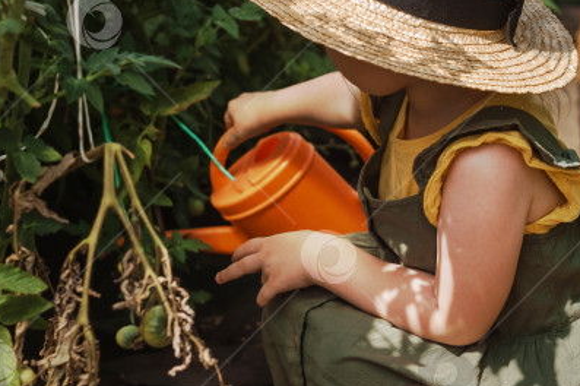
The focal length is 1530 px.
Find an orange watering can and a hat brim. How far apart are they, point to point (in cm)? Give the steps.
Orange watering can: at (281, 192), depth ≈ 144.0 cm
Hat brim: at (370, 19), depth ≈ 126.3 cm
Offset in the image plane ≈ 17.0 cm
Depth offset = 144.0 - 126.3 = 17.7 cm
Total distance = √(offset in the image plane² + depth offset²) = √(17.0² + 17.7²) = 24.5 cm
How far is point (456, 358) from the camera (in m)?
1.322
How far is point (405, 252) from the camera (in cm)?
138.6
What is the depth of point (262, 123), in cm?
151.7
